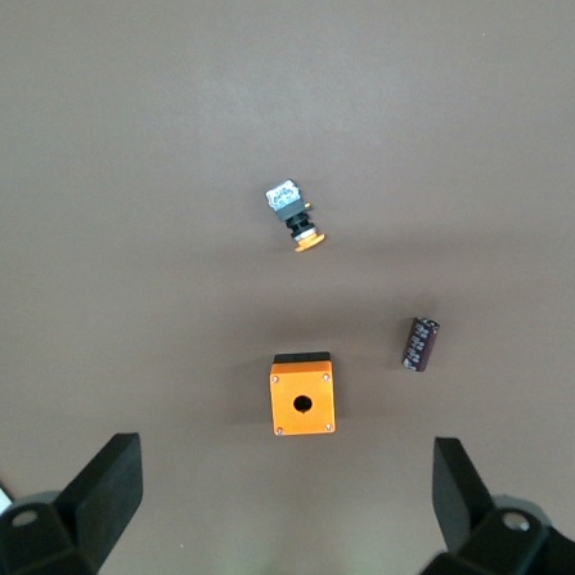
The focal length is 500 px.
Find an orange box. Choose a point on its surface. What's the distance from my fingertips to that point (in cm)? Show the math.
Where the fingertips would meet: pixel (292, 449), depth ≈ 16.4 cm
Orange box: pixel (300, 376), depth ≈ 57.3 cm
Ahead = object depth − fingertip depth = 57.3 − 16.4 = 40.9 cm
Right of the fingertips ≈ -1.7 cm
Down from the fingertips ≈ 6.4 cm
Straight-line distance = √(ahead² + right² + down²) = √(40.9² + (-1.7)² + 6.4²) = 41.4 cm
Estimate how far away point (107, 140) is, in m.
0.573
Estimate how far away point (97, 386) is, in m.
0.635
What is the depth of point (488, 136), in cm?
57.9
